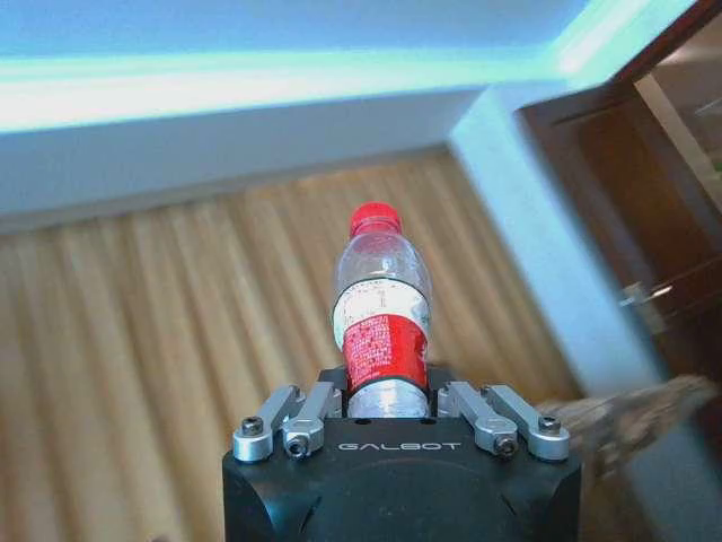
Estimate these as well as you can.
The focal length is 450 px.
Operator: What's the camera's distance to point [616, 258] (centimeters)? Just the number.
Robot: 206.6
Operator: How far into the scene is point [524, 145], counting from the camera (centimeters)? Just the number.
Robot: 230.8
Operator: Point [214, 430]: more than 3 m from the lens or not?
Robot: No
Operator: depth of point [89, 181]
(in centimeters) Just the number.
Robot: 186.9
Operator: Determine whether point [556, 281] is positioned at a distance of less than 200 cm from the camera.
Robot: No
